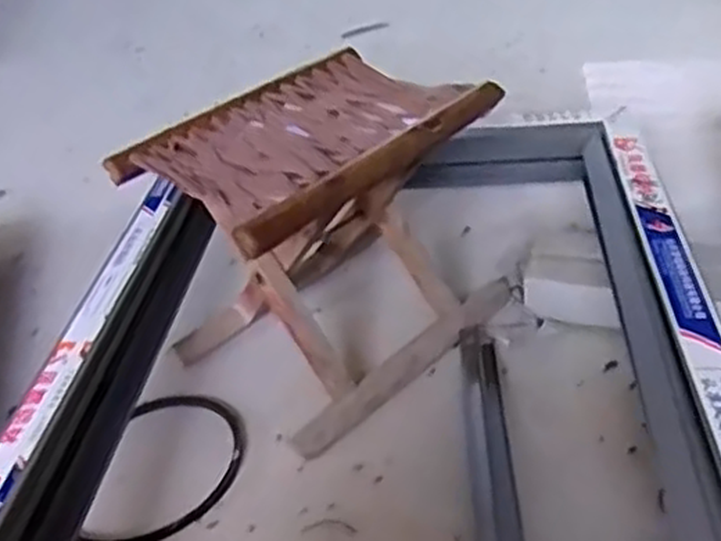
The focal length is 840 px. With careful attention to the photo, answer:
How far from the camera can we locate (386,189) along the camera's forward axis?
0.862 m

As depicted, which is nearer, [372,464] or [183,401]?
[372,464]

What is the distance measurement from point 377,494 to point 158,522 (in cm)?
19.8

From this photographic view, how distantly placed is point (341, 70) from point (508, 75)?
654 millimetres

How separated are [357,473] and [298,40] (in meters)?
1.283

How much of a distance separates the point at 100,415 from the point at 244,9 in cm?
144.3

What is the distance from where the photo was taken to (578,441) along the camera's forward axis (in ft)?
2.575

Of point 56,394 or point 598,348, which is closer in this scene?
point 56,394

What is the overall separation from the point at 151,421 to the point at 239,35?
4.019 ft

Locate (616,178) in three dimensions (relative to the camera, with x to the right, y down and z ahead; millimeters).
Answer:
(277, -100, 907)

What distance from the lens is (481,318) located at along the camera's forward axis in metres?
0.929

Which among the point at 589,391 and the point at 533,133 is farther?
the point at 533,133

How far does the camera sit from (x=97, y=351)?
0.758 m

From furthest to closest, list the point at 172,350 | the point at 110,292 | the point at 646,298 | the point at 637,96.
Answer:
the point at 637,96
the point at 172,350
the point at 110,292
the point at 646,298

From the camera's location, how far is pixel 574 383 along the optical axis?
0.852 m

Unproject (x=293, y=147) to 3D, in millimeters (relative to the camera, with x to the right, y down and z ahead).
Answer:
(-63, -115, 782)

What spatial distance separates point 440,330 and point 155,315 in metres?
0.303

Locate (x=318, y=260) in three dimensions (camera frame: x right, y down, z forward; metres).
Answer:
(-0.051, -0.013, 1.010)

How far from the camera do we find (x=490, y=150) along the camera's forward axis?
987 mm

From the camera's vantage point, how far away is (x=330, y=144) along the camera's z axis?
77.6 cm

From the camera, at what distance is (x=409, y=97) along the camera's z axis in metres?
0.856

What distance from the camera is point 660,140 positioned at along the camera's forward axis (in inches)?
49.22

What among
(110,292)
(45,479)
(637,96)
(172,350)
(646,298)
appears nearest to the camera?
(45,479)
